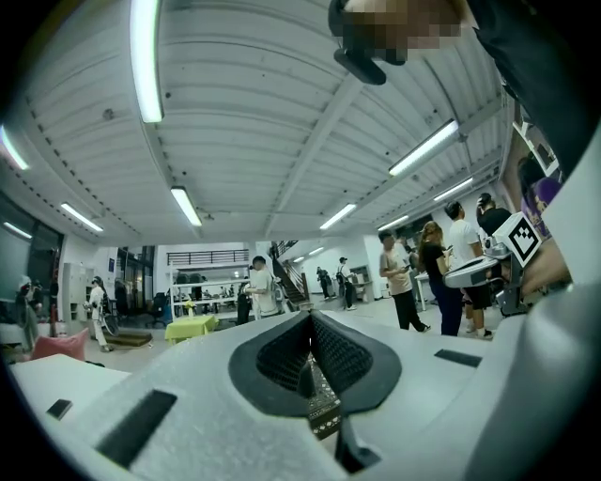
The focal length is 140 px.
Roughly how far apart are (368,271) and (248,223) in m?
4.175

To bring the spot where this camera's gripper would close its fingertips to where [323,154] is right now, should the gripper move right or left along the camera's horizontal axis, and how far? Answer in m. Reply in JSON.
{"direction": "right", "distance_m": 0.250}

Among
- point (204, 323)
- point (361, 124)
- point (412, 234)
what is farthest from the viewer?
point (412, 234)

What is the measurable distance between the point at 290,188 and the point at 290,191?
0.073 m

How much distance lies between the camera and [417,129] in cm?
146.7

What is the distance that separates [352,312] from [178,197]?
4692 mm

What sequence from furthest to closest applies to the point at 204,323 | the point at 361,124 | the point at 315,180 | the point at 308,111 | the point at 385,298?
the point at 385,298, the point at 315,180, the point at 204,323, the point at 361,124, the point at 308,111

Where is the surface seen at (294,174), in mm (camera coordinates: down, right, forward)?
(-1026, -180, 2049)

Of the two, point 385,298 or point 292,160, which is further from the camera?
point 385,298

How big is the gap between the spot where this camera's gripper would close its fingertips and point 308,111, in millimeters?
1892

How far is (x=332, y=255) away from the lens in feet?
19.759

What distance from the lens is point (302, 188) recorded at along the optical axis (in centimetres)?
268.5

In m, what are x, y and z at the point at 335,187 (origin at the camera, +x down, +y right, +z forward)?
(-1.124, 0.613, 2.824)

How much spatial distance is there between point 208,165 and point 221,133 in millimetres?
575

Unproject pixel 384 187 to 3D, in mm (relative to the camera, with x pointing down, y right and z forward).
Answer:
(-1223, 1770, 2874)

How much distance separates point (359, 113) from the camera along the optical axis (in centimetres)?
130.8

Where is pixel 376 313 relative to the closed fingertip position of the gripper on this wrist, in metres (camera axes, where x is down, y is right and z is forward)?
(1.802, 1.787, 3.114)

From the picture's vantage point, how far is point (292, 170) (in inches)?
82.96

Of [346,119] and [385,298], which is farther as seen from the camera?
[385,298]

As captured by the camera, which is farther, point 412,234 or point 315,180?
point 412,234

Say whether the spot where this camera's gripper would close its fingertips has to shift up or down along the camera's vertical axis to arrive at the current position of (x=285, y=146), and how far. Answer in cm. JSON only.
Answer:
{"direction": "up", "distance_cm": 132.9}

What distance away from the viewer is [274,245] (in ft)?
21.686

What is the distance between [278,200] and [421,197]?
4317 millimetres

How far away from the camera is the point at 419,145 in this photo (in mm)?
1404

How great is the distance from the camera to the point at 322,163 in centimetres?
211.8

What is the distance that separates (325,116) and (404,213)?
4552 mm

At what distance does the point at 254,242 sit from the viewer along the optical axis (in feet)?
13.713
